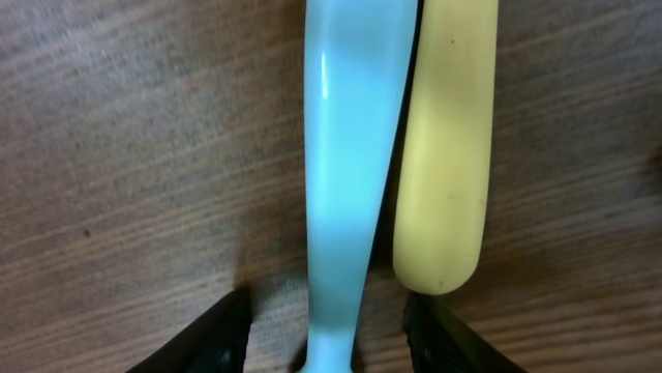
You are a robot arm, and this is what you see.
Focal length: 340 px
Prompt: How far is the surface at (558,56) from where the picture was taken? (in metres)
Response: 0.075

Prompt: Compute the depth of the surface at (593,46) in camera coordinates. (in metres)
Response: 0.074

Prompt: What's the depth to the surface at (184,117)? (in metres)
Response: 0.079

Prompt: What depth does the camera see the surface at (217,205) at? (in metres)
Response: 0.086

